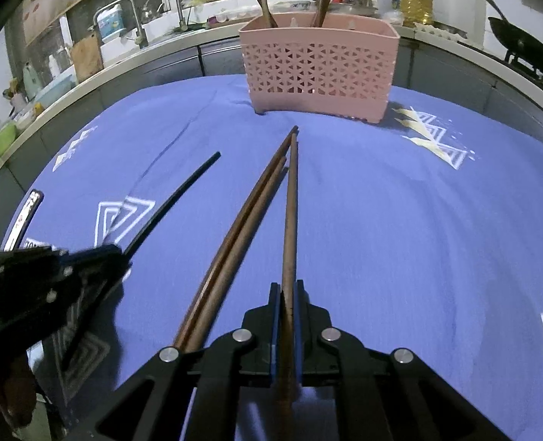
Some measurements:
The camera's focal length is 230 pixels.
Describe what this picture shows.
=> Several long, thin brown sticks and a dark stick lie on a blue surface in front of a pink basket, with black gripper fingers at the bottom, a black robotic hand at the left and a cluttered counter behind.
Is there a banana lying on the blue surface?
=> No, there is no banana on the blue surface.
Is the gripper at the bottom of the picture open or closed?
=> It is closed, or very nearly so, with its fingers close together around a thin brown stick.
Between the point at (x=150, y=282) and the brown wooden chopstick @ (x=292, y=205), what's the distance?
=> 11.2 cm
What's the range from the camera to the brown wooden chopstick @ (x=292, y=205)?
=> 16.2 cm
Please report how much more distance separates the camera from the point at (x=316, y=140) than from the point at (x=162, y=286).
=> 7.0 cm
